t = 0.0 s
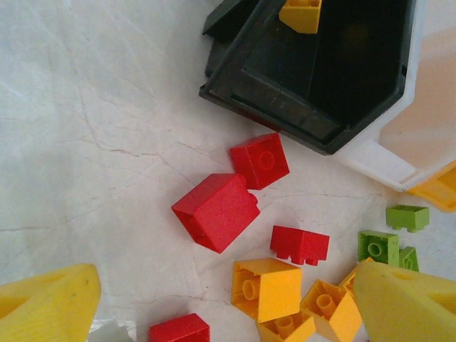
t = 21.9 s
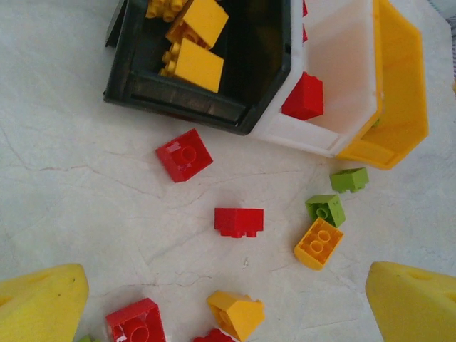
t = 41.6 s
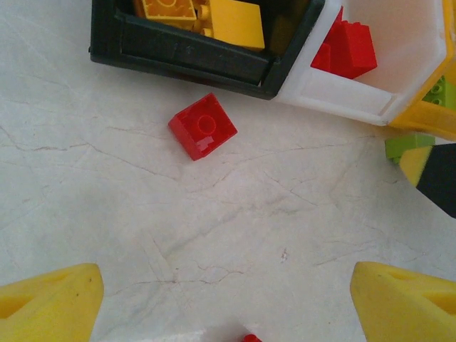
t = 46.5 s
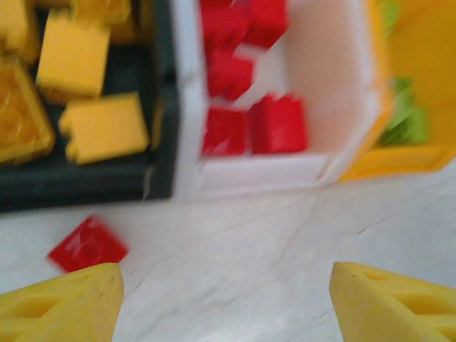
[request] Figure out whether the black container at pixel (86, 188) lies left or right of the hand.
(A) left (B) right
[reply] A
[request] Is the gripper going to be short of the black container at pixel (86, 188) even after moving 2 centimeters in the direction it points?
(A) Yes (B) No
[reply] A
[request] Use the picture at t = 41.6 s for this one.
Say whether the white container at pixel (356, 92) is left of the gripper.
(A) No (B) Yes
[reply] A
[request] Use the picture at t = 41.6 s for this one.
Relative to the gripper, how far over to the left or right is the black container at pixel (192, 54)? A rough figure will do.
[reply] left: 2 centimeters
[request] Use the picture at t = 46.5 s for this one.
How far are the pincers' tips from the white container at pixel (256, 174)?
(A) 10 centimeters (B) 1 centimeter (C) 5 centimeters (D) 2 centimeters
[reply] A
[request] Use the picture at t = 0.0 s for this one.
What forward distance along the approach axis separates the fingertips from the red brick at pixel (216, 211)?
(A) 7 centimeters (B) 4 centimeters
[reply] A
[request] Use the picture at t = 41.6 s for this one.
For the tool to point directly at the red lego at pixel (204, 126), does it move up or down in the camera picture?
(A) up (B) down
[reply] A
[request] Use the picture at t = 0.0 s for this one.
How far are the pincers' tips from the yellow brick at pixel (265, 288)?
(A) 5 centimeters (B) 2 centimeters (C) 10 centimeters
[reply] C
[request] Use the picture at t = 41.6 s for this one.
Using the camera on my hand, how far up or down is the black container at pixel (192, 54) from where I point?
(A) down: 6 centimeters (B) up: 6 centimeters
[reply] B
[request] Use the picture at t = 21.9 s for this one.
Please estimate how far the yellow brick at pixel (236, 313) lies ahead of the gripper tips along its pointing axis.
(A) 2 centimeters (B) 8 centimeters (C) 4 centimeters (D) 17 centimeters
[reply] B
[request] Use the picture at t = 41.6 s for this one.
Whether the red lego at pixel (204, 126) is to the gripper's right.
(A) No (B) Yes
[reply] A
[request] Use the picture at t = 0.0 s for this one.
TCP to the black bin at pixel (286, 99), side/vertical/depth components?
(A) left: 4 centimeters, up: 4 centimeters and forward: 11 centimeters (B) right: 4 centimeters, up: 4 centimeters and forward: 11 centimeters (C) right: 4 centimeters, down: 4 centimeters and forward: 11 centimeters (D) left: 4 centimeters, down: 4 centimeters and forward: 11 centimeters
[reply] B
